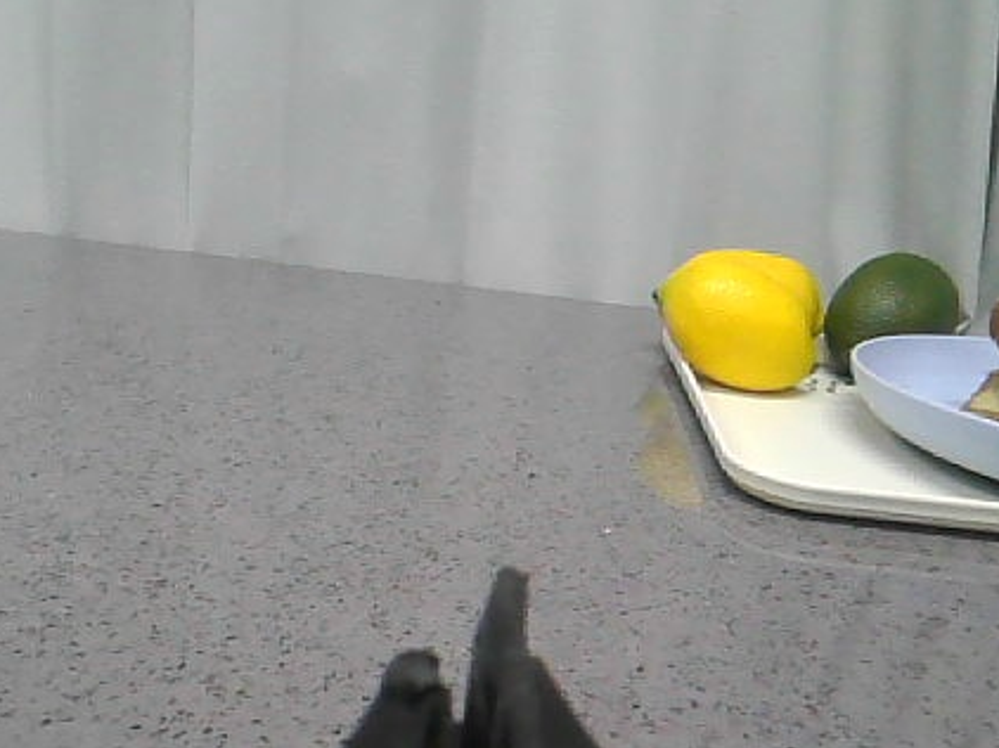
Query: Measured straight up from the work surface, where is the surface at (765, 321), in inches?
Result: 1.6 inches.
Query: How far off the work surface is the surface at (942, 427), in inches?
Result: 1.1 inches.
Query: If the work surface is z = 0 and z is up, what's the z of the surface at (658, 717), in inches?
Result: 0.0 inches.
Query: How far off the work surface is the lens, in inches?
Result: 6.4 inches.
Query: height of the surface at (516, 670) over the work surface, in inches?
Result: 4.2 inches.
